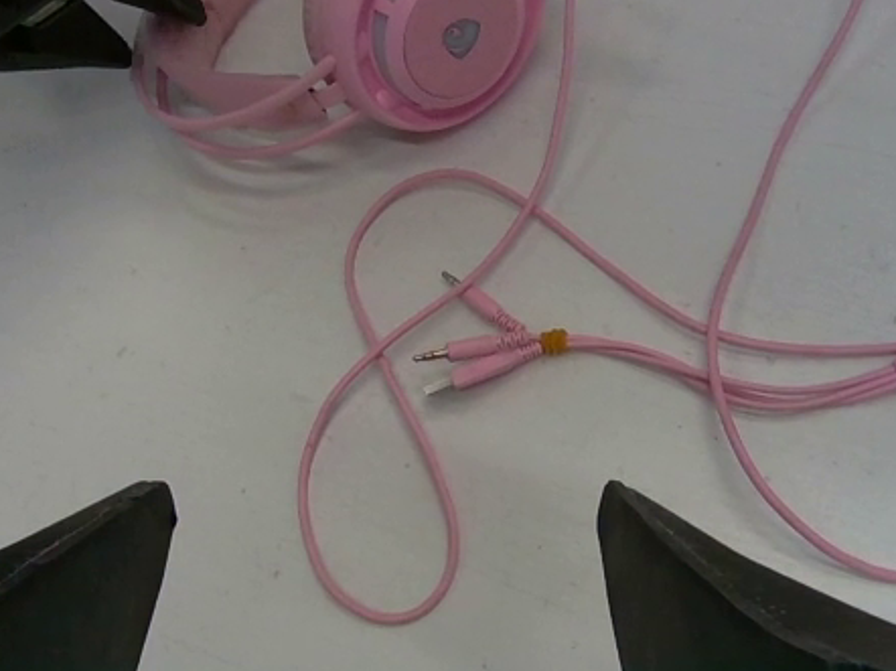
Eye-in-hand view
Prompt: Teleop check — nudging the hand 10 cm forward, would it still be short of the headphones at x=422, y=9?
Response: yep

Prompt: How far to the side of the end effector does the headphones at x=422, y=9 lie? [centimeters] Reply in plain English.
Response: It comes to 0.7 cm right.

